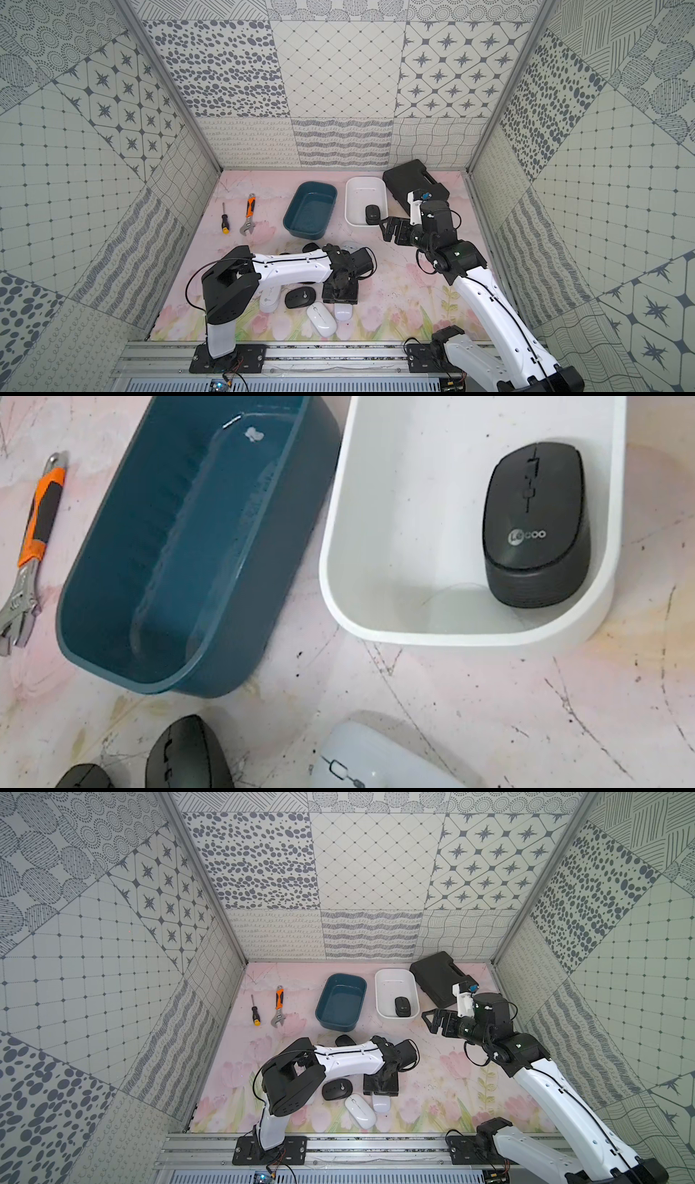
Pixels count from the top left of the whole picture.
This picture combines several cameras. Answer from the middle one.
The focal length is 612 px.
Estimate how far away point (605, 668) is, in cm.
32.5
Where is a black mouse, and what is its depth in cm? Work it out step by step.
Position in the image: (533, 520)
Edges: (482, 530), (587, 520)
Apparent size = √((587 − 482)² + (530 − 520)²) = 105 px
Actual size ≈ 5.7 cm
Depth = focal length × actual size ÷ apparent size = 612 × 5.7 ÷ 105 = 33.2 cm
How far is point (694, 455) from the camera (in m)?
0.342
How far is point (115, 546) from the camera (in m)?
0.477
